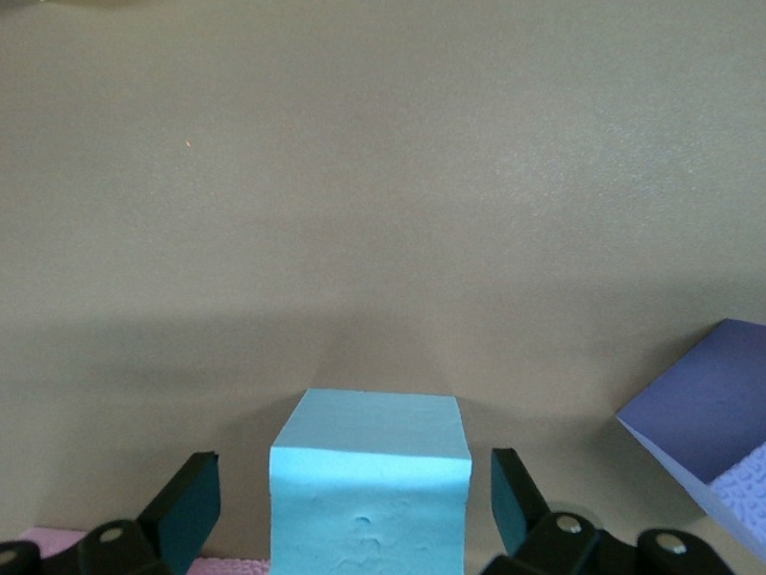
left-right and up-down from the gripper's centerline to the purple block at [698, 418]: right by 4.6 inches, up by 0.7 inches
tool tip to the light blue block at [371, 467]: 1.3 inches
